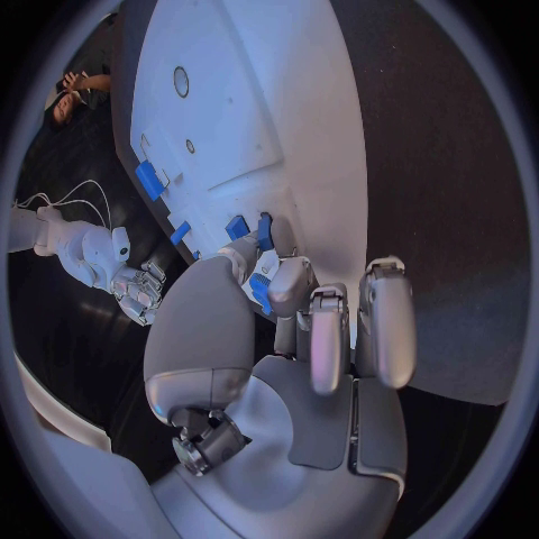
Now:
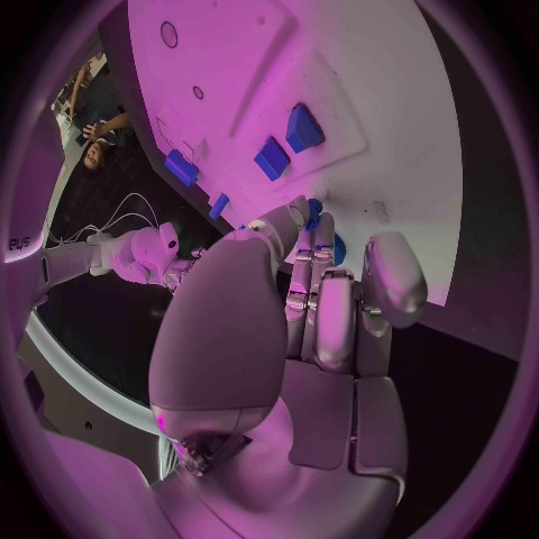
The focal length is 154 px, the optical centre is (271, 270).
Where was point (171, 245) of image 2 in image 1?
[122, 252]
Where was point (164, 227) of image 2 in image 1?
[118, 232]
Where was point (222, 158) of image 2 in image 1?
[194, 197]
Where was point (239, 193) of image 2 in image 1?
[202, 228]
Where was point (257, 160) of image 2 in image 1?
[227, 230]
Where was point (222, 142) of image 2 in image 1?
[198, 187]
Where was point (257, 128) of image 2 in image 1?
[232, 204]
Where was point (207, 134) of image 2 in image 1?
[185, 172]
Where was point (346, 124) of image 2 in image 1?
[295, 239]
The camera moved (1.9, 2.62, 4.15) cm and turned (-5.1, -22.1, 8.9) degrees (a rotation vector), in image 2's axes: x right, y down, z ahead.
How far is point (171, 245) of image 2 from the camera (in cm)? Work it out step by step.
Same point in image 1: (122, 252)
Lens distortion: too large to triangulate
Depth by eye ≈ 29.2 cm
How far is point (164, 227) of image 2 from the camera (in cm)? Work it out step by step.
Same point in image 1: (118, 232)
Lens distortion: too large to triangulate
Depth by eye ≈ 28.4 cm
